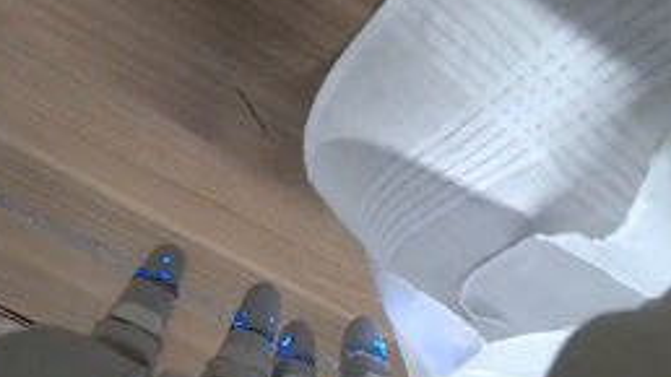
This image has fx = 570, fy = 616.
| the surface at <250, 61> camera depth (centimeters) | 18.9 |
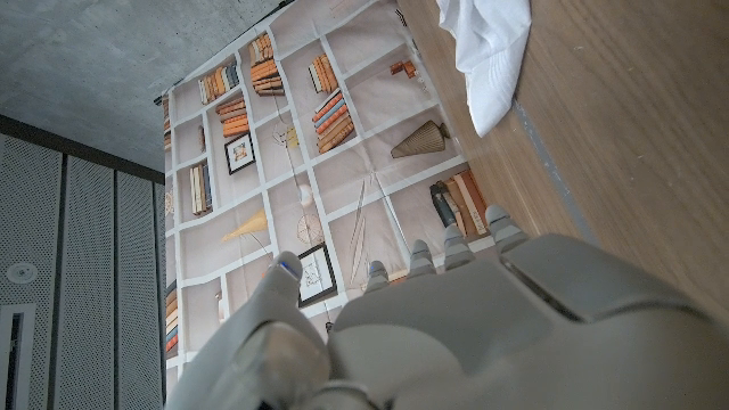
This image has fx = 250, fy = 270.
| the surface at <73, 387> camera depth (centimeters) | 92.4 |
